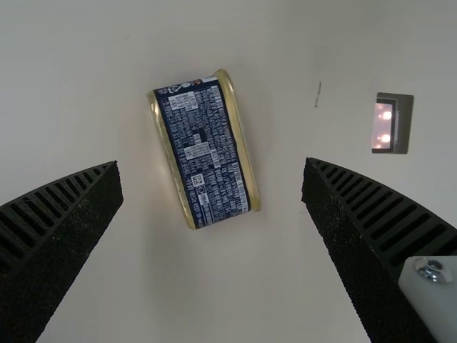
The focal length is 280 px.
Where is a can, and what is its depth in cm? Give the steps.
Pixel: (206, 153)
Endpoints: (187, 82), (228, 217)
Apparent size = √((228 - 187)² + (217 - 82)²) = 141 px
Actual size ≈ 9.0 cm
Depth = focal length × actual size / apparent size = 280 × 9.0 / 141 = 17.9 cm
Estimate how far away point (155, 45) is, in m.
0.209
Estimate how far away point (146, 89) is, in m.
0.211
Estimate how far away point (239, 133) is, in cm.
17.8
